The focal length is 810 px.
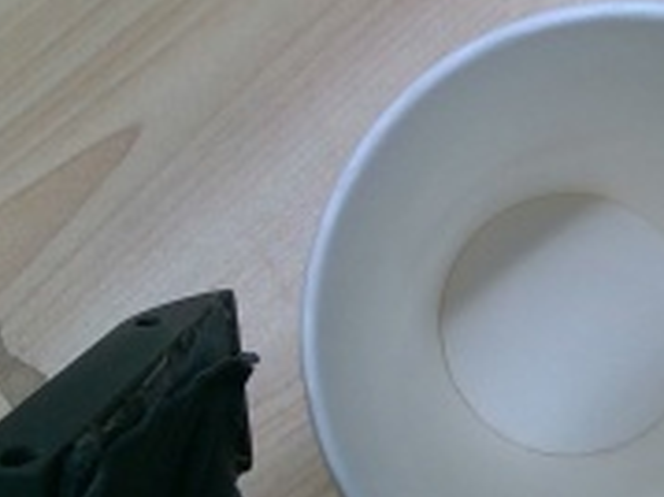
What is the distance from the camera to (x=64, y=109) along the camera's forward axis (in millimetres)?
188

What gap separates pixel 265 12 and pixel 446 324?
0.250ft

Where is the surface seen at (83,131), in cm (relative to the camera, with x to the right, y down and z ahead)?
(-5.0, -2.4, 18.6)

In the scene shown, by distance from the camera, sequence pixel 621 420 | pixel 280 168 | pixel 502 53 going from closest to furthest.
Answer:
pixel 502 53 < pixel 621 420 < pixel 280 168

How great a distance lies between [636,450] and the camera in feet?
0.462

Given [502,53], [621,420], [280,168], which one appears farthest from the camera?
[280,168]

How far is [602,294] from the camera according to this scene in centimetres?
15.9

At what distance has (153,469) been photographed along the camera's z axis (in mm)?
77

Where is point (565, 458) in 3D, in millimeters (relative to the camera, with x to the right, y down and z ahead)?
(46, 42, 153)

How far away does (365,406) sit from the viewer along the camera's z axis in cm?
10.1

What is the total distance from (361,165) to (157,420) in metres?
0.035

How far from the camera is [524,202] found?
16.4 centimetres

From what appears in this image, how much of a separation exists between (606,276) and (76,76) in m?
0.119

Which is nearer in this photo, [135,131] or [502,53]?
[502,53]

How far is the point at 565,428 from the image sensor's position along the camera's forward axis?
15.7 centimetres

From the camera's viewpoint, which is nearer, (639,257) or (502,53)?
(502,53)

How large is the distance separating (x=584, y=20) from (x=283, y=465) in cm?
11.4

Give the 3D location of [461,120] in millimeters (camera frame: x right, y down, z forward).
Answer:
(16, -15, 97)

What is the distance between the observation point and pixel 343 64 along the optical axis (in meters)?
0.176

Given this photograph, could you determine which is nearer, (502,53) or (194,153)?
(502,53)

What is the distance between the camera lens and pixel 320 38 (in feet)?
0.584

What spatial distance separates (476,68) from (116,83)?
0.111 m

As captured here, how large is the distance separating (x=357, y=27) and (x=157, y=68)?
0.141 feet
